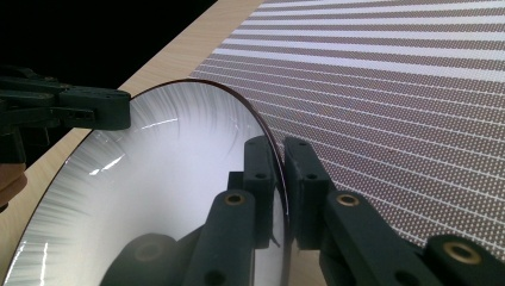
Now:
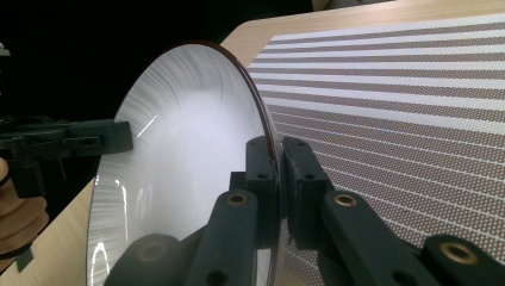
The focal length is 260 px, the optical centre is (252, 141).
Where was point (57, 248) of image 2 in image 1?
[30, 194]
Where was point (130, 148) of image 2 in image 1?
moved
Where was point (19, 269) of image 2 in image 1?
out of view
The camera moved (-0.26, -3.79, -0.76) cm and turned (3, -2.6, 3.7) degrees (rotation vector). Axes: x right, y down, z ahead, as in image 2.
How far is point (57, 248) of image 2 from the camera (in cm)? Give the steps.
In image 1: (30, 194)
Lens distortion: small
With the camera's turn undone = (30, 194) rotated by (-3, 2.6, -3.7) degrees = (51, 220)
Shift in y = 220 − 248 = -28 px
Pixels from centre = 220 − 141 = 79 px
Depth = (focal length × move down − pixels from centre × move ahead) / shift = (260 × (-3.79) − 79 × (-0.76)) / (-28) = (-985.4 − (-60.04)) / (-28) = -925.36 / (-28) = 33.0 cm
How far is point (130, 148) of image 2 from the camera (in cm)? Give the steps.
In image 1: it moved, so can't triangulate
Depth ≈ 20.2 cm
